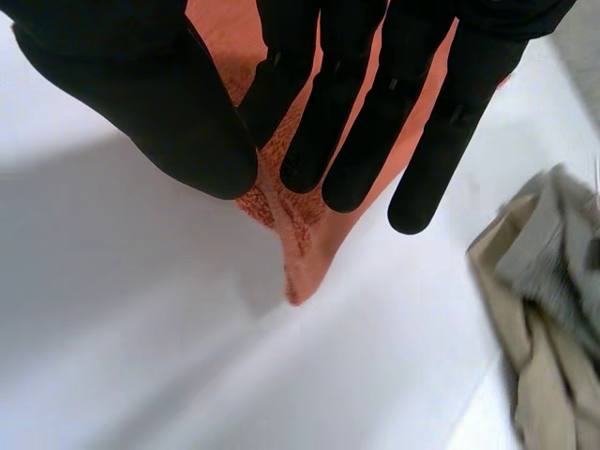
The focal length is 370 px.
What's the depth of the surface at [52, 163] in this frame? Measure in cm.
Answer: 14.8cm
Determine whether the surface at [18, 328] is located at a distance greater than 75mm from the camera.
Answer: yes
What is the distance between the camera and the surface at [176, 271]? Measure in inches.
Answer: 6.5in
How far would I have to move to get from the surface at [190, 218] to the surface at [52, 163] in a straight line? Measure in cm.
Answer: 6.0cm
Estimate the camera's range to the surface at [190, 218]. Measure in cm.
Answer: 17.5cm
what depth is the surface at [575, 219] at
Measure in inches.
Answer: 10.2in
